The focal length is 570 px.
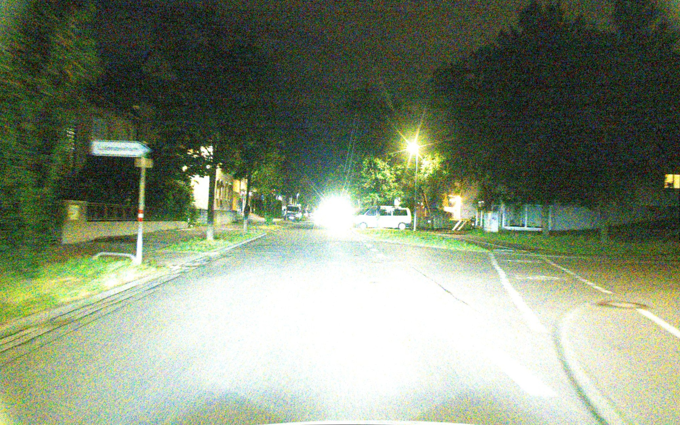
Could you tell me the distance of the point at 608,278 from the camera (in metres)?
13.7

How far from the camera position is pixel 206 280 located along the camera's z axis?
12.3 meters

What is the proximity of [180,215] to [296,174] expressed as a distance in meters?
31.8

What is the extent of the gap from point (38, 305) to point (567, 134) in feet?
74.2

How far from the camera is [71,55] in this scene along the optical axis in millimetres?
8800

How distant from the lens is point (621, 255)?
20.7 m

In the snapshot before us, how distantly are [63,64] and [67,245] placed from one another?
11115 mm

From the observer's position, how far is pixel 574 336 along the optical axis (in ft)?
22.6

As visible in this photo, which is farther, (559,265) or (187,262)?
(559,265)

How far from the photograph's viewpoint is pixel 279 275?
43.8ft

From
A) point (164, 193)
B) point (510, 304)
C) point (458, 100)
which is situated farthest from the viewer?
point (458, 100)

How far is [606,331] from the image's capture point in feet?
23.9

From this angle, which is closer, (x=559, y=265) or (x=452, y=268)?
(x=452, y=268)

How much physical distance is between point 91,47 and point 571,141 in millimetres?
22263

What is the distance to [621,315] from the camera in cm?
836

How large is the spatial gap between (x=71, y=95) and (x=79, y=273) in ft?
11.7

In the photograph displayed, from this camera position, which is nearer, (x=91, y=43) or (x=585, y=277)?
(x=91, y=43)

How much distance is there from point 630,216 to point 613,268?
36206 millimetres

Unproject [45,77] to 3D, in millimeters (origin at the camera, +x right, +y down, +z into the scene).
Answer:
(-4442, -1851, 8453)

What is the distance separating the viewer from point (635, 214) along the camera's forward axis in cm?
4829

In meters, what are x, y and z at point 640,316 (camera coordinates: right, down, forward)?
(4.33, 1.51, 8.40)

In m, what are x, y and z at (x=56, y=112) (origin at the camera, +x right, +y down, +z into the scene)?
(-4.51, -1.43, 8.92)

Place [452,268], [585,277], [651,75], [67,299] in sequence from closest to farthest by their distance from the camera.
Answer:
[67,299] → [585,277] → [452,268] → [651,75]
